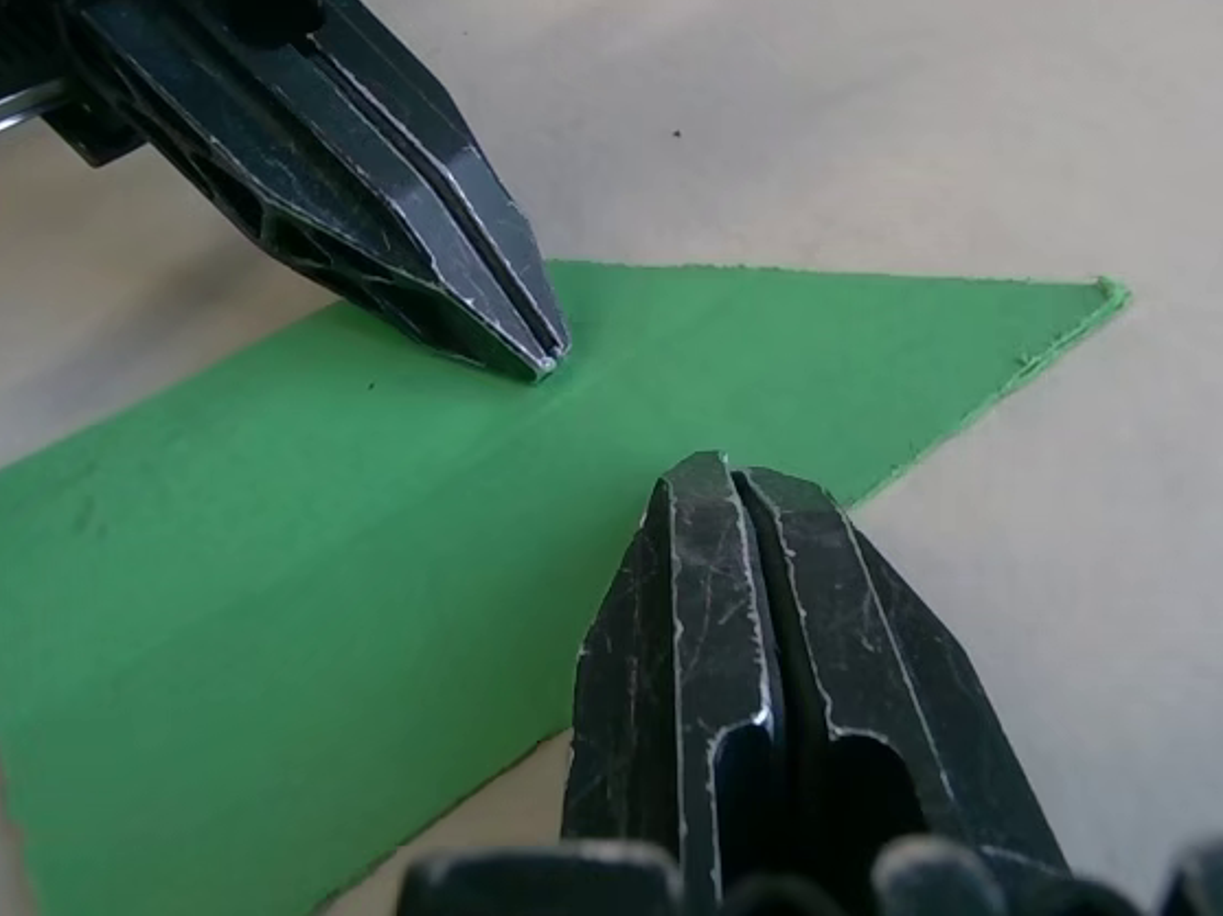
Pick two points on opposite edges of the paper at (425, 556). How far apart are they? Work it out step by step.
Actual size ≈ 13.6 cm
Edges: (3, 766), (976, 283)
Size in pixels = sqrt((976 - 3)^2 + (766 - 283)^2) = 1086 px
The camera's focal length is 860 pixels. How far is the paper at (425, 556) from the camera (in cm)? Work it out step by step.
Distance = focal length * actual size / size in pixels = 860 * 13.6 / 1086 = 10.8 cm
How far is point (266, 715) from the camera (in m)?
0.096
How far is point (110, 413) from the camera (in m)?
0.129
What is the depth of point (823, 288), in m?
0.126
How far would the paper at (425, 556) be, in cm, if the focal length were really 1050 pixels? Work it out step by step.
Distance = focal length * actual size / size in pixels = 1050 * 13.6 / 1086 = 13.1 cm
